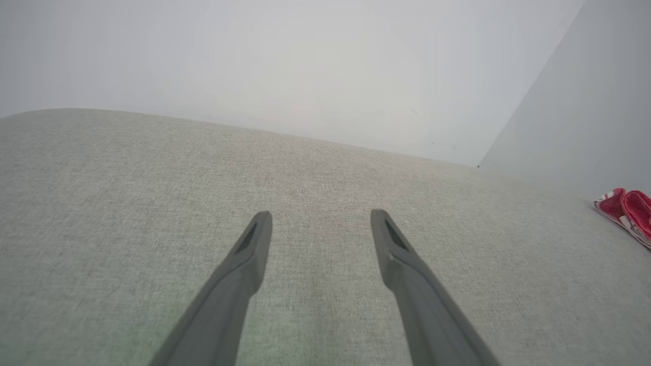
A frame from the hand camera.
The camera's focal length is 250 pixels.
Prompt: Tell me how far it is between the spot at pixel <121, 30> and the spot at pixel <154, 266>. (Unit: centimetres) Return JSON.
Response: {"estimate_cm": 44.5}

Prompt: Tell me how far it is between the spot at pixel <173, 85> and the spot at pixel <453, 53>. (Unit: centimetres) Return JSON.
Response: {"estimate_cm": 55.4}

Prompt: Tell me how far it is between the spot at pixel <140, 308> and the spot at pixel <343, 209>. (Unit: centimetres) Return JSON.
Response: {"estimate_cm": 14.8}

Prompt: camera to the spot at pixel <453, 53> distance pls
(Unit: centimetres) Return JSON.
Response: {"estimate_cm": 49.7}

Prompt: Which is nearer in depth, the spot at pixel <154, 266> or the spot at pixel <121, 30>? Return JSON.
Response: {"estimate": "spot at pixel <154, 266>"}

Prompt: Next: the spot at pixel <343, 209> or the spot at pixel <173, 85>, which is closer to the camera? Return JSON.
Response: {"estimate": "spot at pixel <343, 209>"}

